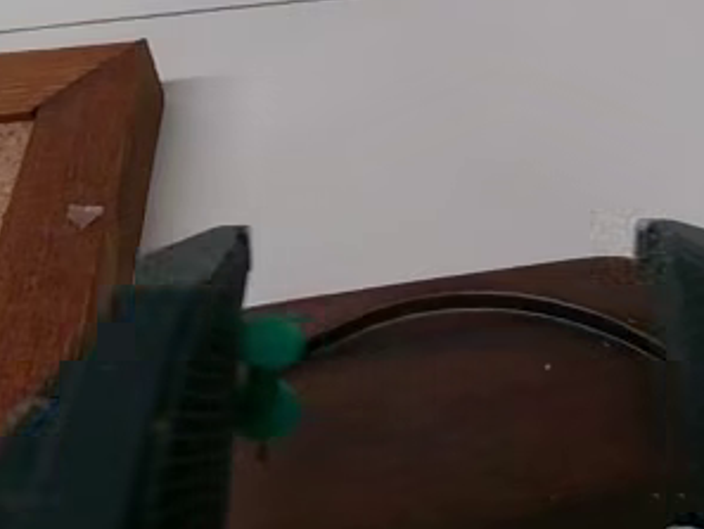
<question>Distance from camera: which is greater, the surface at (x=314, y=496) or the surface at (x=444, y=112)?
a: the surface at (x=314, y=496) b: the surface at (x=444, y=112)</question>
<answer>b: the surface at (x=444, y=112)</answer>
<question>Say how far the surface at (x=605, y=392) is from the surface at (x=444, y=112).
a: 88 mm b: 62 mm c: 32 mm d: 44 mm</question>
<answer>b: 62 mm</answer>
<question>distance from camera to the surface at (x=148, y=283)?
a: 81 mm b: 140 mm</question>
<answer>a: 81 mm</answer>
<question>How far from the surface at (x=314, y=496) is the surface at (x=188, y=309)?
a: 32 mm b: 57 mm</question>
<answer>b: 57 mm</answer>
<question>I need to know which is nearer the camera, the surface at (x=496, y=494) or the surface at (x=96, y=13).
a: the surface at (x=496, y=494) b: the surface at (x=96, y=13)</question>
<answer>a: the surface at (x=496, y=494)</answer>
